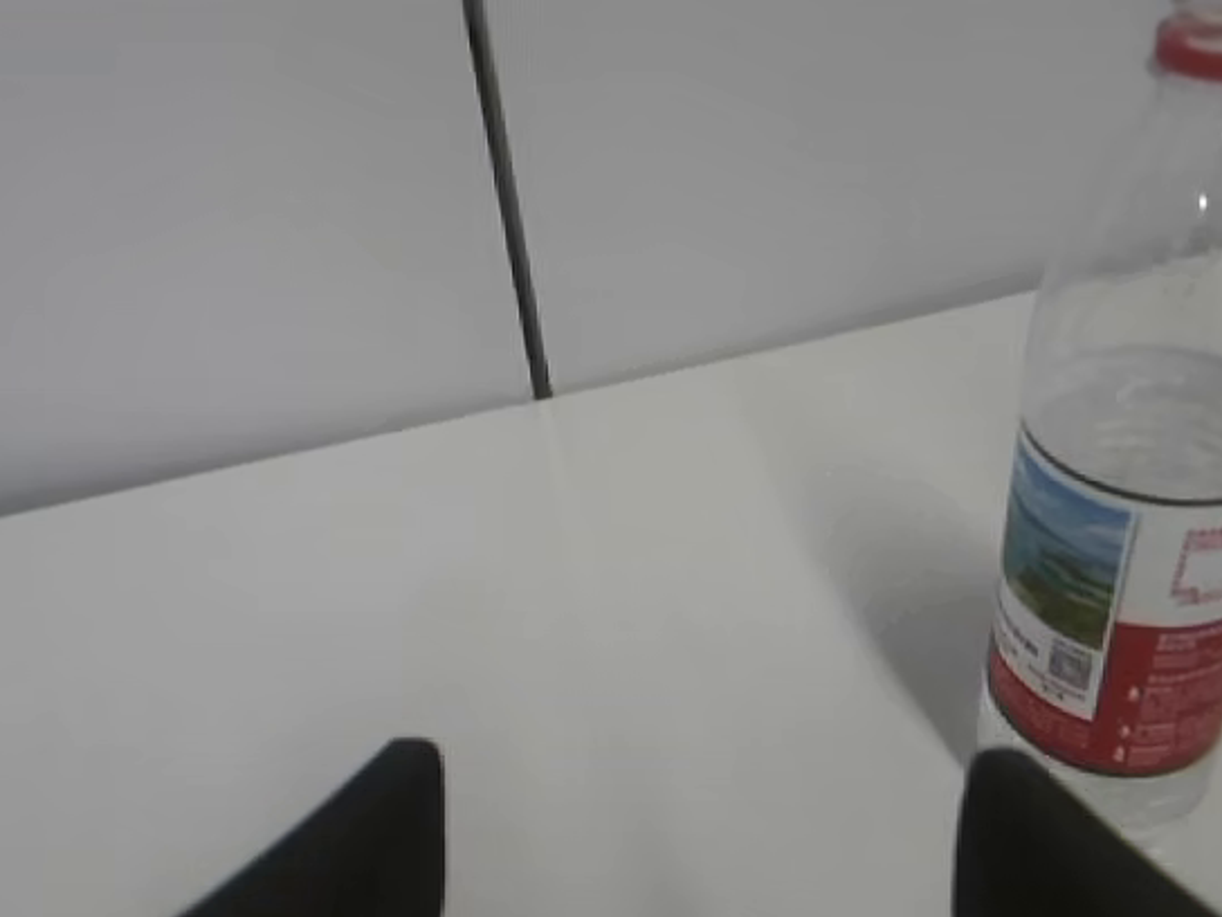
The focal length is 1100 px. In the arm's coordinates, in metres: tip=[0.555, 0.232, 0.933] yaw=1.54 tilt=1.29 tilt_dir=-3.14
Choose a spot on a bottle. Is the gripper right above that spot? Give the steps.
Bottle: pixel (1162, 430)
Where the gripper would land: below the picture
Error right in the picture ≈ 0.089 m
Error up in the picture ≈ 0.112 m
Picture right, in the arm's axes = (cos(yaw), sin(yaw)) = (cos(1.54), sin(1.54)) = (0.031, 1.000)
Picture up, in the arm's axes = (-sin(yaw), cos(yaw)) = (-1.000, 0.031)
Move = error right × picture right + error up × picture up = 0.089 × (0.031, 1.000) + 0.112 × (-1.000, 0.031) = (-0.109, 0.092) m
Target = tip + move = (0.555, 0.232) + (-0.109, 0.092) = (0.446, 0.324) m
Length of the move = √((-0.109)² + 0.092²) = 0.143 m
Lined up (within 0.02 m)? 0.143 ≥ 0.02, so no
